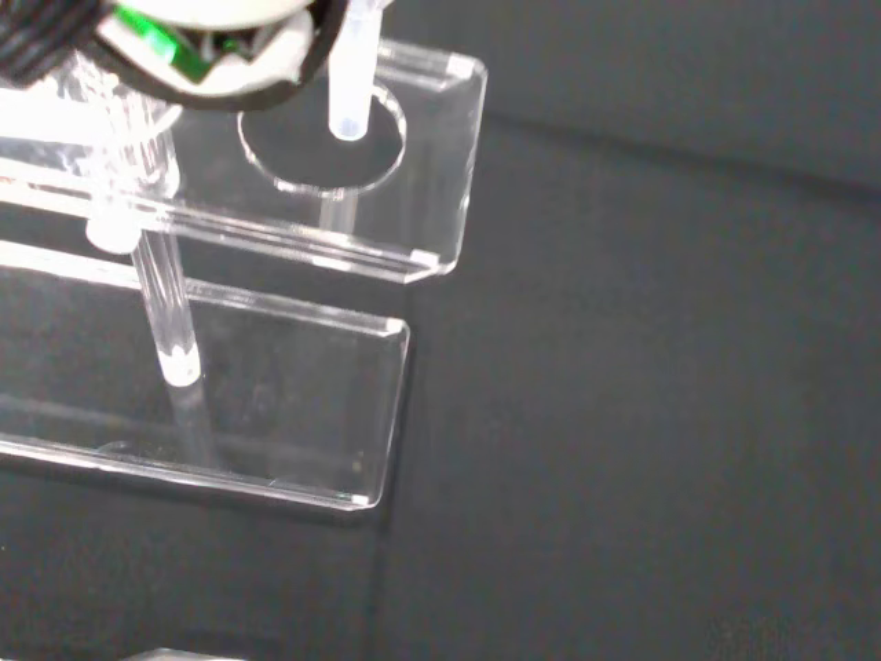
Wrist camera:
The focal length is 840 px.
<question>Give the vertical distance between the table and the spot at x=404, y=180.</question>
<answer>Its height is 7.4 inches.</answer>
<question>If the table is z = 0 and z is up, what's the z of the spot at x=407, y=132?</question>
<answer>It's 7.4 inches up.</answer>
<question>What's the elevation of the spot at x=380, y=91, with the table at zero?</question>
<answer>Its height is 7.4 inches.</answer>
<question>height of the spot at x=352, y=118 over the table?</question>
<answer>It's 7.4 inches up.</answer>
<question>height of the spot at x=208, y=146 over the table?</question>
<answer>It's 7.4 inches up.</answer>
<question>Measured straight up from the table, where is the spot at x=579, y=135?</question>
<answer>It's 0.0 inches up.</answer>
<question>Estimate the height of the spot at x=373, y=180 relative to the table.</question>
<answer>It's 7.4 inches up.</answer>
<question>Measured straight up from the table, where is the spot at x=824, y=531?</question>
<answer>It's 0.0 inches up.</answer>
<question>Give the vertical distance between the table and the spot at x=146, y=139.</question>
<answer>It's 7.3 inches up.</answer>
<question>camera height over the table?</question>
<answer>The camera is at 14.6 inches.</answer>
